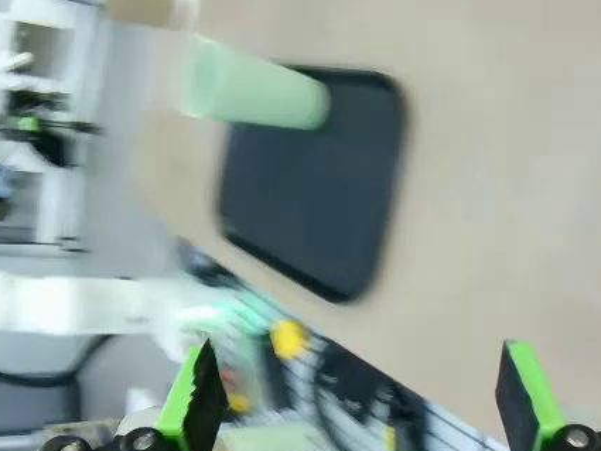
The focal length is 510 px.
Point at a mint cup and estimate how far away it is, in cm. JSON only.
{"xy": [232, 86], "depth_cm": 51.3}
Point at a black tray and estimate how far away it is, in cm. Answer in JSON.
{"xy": [306, 200], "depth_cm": 63.9}
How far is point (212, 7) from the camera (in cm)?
83.6
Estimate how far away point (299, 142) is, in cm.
65.5
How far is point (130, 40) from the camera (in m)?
3.391
